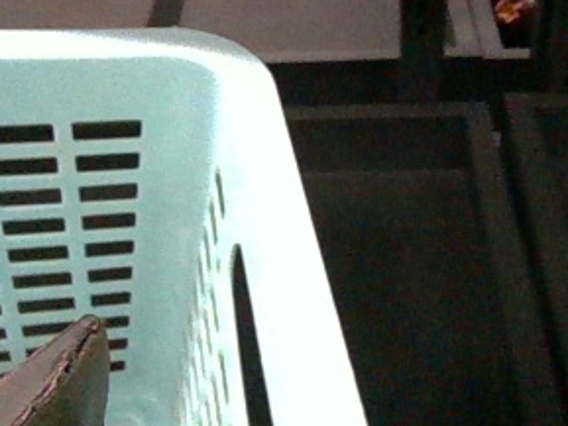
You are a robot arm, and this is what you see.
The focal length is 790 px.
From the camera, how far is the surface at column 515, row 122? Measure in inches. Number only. 29.4
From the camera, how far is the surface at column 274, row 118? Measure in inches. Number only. 9.8
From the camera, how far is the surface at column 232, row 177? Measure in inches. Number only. 9.6
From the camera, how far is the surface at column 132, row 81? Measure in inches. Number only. 11.3
